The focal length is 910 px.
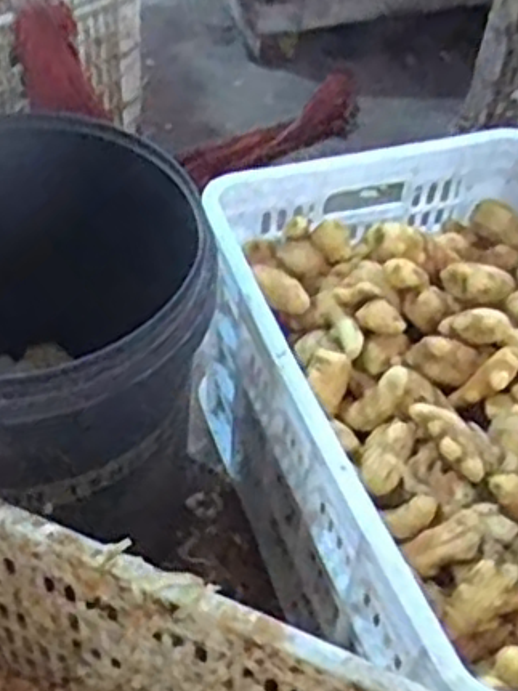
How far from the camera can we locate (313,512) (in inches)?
28.54

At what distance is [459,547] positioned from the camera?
70.5 cm

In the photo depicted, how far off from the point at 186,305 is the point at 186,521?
34.5 centimetres

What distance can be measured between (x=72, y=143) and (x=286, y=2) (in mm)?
775

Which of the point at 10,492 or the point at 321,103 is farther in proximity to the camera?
the point at 321,103

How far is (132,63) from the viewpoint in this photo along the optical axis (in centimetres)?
114.4

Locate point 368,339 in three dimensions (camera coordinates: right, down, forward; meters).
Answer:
(0.093, -0.006, 0.807)

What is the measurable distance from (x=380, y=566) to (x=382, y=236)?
1.143ft

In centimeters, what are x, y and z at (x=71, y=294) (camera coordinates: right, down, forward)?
(-18.6, -5.1, 88.2)

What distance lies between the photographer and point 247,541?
91.0 cm

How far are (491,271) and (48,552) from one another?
1.579 feet

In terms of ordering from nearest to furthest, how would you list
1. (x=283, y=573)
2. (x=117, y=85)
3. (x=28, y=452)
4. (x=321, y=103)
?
(x=28, y=452)
(x=283, y=573)
(x=117, y=85)
(x=321, y=103)

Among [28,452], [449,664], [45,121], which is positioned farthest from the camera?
[45,121]

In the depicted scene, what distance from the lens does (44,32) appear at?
3.320ft

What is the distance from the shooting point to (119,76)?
45.64 inches

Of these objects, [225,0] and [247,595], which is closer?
[247,595]

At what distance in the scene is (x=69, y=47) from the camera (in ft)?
3.39

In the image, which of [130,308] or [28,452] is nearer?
[28,452]

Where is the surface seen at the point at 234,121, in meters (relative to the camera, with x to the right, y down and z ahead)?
(-0.040, -0.353, 1.424)

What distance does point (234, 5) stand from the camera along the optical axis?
1.49 m

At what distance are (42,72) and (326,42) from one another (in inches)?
23.43

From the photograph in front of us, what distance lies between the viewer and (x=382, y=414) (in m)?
0.77

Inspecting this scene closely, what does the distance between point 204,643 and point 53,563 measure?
0.363 feet
